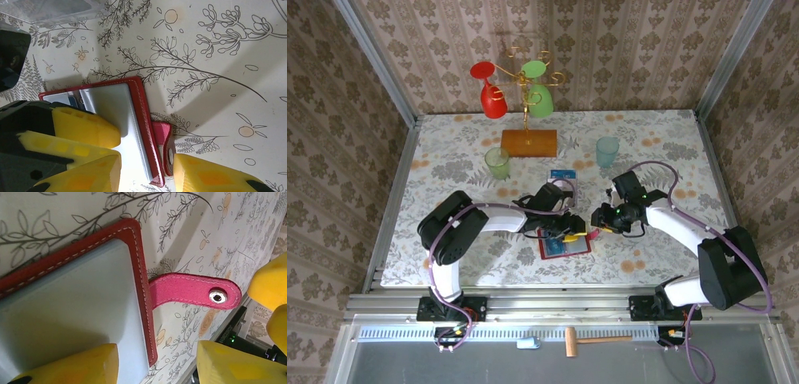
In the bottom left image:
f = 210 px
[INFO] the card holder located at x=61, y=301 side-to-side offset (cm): 3 left
